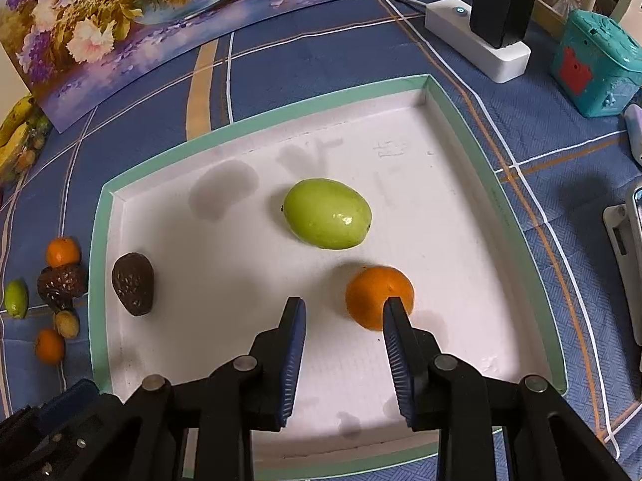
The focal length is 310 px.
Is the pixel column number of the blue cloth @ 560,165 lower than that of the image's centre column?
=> no
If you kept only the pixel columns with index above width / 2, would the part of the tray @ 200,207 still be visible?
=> no
